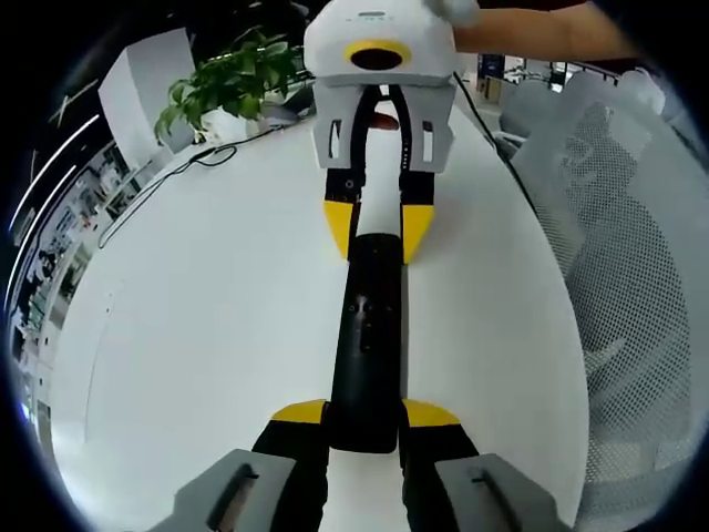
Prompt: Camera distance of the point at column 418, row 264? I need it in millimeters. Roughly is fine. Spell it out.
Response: One hundred eighty-four millimetres.

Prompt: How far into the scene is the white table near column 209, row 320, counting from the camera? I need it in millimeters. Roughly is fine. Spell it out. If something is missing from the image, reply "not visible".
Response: One hundred seventy-four millimetres.

